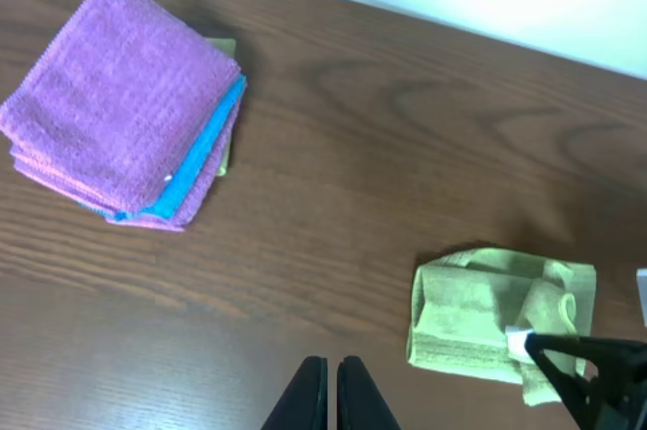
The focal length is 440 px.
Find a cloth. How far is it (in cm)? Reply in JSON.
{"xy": [488, 290], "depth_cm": 40.8}
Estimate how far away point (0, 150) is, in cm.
39.2
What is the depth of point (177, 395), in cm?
37.9
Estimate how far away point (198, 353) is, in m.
0.39
